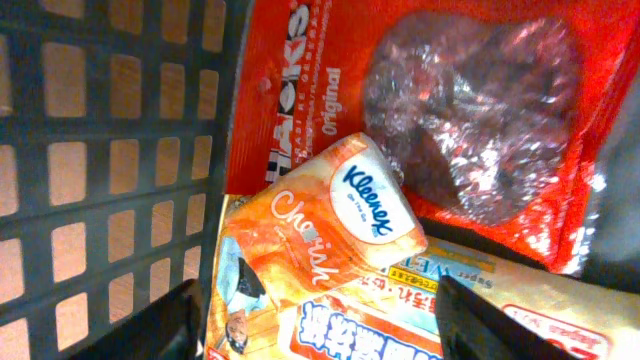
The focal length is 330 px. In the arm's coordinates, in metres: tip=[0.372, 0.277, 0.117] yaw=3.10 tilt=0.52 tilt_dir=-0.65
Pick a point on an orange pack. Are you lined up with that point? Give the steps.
Orange pack: at (327, 226)
Spot straight below the gripper: (363, 247)
Offset right in the image ≈ -0.015 m
Offset up in the image ≈ 0.006 m
Image right, in the arm's axes = (cos(yaw), sin(yaw)) = (cos(3.10), sin(3.10)) = (-0.999, 0.042)
Image up, in the arm's axes = (-sin(yaw), cos(yaw)) = (-0.042, -0.999)
Move = offset right × image right + offset up × image up = -0.015 × (-0.999, 0.042) + 0.006 × (-0.042, -0.999) = (0.015, -0.007) m
New position = tip + move = (0.372, 0.277) + (0.015, -0.007) = (0.387, 0.270) m
Distance to move = √(0.015² + (-0.007)²) = 0.017 m
Lined up (within 0.02 m)? 0.017 < 0.02, so yes
